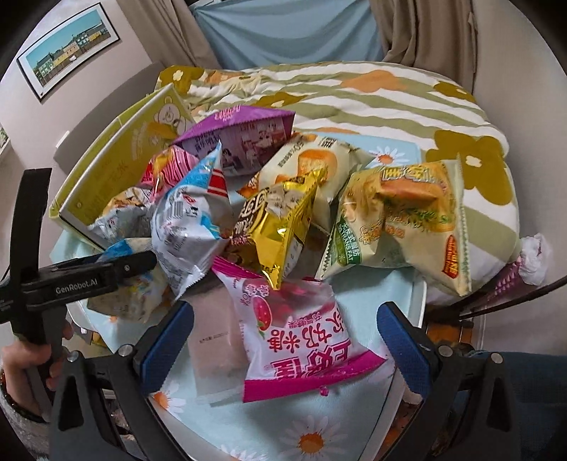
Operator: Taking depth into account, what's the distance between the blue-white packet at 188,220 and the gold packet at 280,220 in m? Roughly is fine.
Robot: 0.07 m
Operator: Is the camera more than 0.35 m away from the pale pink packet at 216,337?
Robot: no
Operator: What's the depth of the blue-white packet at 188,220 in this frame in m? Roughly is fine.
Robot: 0.15 m
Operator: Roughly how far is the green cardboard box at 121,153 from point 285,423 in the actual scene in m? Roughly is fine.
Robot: 0.39 m
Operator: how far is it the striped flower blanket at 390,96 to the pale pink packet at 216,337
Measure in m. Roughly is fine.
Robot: 0.85 m
